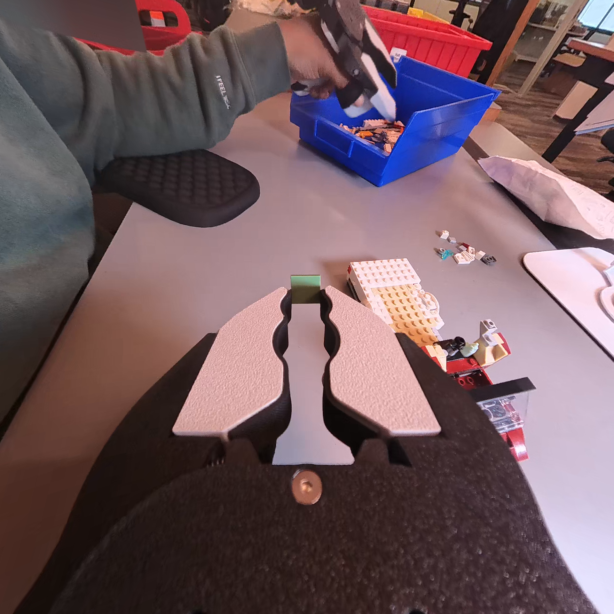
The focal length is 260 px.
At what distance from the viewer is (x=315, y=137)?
1.353 feet

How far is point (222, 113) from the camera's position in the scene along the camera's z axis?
1.050 ft

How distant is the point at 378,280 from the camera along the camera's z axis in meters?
0.243

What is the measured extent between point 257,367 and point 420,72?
0.680 metres

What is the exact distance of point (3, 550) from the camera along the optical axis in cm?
12.9

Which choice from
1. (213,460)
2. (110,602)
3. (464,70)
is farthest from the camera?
(464,70)

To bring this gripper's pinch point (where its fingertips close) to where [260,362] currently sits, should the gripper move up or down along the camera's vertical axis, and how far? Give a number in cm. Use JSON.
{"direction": "down", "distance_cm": 2.6}

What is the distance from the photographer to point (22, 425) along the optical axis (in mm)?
160

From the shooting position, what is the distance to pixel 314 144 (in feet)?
1.406

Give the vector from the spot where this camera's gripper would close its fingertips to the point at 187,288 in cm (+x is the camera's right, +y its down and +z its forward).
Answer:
(-11.0, -0.9, 9.4)

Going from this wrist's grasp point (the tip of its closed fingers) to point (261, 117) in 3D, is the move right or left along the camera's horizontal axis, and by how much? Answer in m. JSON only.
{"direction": "left", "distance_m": 0.088}

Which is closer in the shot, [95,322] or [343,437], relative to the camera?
[343,437]

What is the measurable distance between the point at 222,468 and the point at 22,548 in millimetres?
172

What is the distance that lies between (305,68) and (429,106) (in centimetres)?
33.0

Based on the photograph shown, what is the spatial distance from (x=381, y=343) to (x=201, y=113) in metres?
0.368

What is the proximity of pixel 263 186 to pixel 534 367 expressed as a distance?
0.368m

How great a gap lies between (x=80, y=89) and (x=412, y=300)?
15.24 inches

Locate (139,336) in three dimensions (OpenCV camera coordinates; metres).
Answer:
(-0.133, 0.023, 0.204)

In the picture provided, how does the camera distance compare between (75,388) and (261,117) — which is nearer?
(75,388)

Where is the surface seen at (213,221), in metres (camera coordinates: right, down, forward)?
(-0.104, -0.096, 0.287)

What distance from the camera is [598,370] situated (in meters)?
0.246

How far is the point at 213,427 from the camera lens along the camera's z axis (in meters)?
0.064

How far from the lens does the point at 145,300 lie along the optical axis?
0.224 meters

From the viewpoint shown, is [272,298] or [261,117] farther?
[261,117]

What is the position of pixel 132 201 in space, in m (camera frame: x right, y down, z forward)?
(-0.206, -0.124, 0.304)

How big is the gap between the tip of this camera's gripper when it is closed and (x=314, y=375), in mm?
87

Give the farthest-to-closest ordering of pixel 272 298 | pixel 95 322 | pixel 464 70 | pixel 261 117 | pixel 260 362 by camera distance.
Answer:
pixel 464 70 > pixel 261 117 > pixel 95 322 > pixel 272 298 > pixel 260 362
